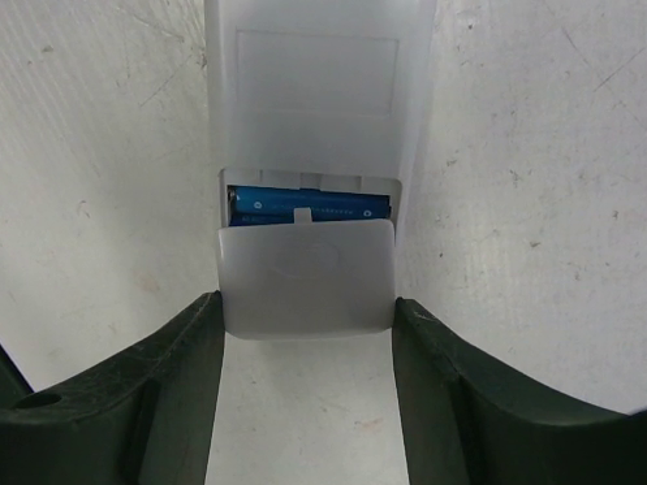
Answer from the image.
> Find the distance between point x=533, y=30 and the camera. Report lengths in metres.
0.132 metres
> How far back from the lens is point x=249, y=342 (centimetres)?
18.5 centimetres
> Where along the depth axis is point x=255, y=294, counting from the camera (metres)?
0.141 metres
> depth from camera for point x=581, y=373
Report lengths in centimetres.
18.7 centimetres
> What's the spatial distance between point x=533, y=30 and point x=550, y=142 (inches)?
1.2 inches
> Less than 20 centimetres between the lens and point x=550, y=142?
yes
